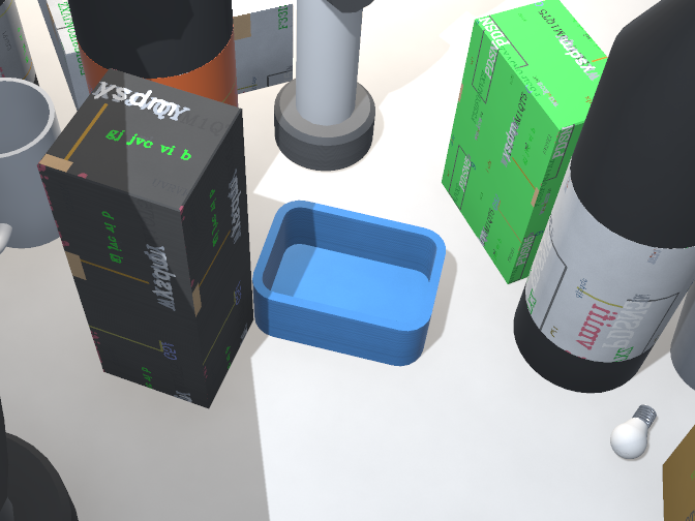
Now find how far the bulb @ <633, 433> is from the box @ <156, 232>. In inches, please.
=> ~12.0 inches.
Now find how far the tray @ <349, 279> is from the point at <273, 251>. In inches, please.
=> ~2.3 inches.
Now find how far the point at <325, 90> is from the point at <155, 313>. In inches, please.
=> ~8.5 inches.
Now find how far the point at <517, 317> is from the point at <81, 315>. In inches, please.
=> ~11.0 inches.
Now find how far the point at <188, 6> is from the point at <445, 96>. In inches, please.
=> ~11.7 inches.
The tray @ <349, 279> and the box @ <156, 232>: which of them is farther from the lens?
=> The tray.
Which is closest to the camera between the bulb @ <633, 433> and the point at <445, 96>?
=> The bulb @ <633, 433>.
